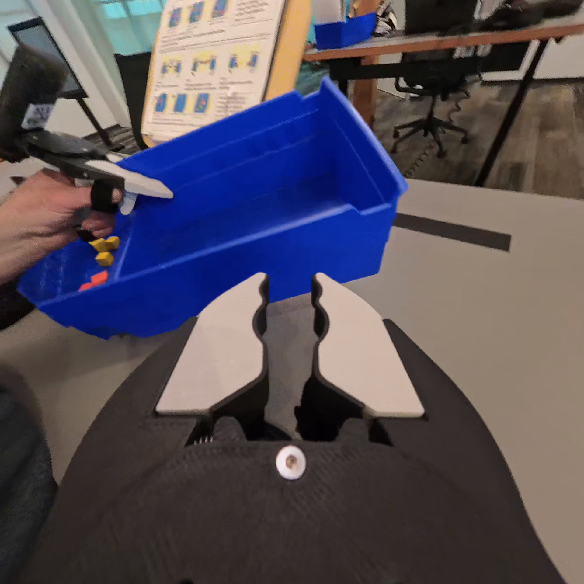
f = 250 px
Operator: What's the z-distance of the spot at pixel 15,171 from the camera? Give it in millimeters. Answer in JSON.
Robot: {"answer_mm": 1181}
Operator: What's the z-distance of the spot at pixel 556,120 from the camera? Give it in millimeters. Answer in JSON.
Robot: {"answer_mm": 2275}
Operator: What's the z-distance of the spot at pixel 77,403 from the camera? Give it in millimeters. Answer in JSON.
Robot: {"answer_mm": 321}
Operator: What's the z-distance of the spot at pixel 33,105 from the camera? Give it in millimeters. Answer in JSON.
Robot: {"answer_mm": 255}
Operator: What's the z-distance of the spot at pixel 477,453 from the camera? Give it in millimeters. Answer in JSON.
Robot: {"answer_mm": 55}
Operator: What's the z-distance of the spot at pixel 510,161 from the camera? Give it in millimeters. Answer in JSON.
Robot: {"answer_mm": 1918}
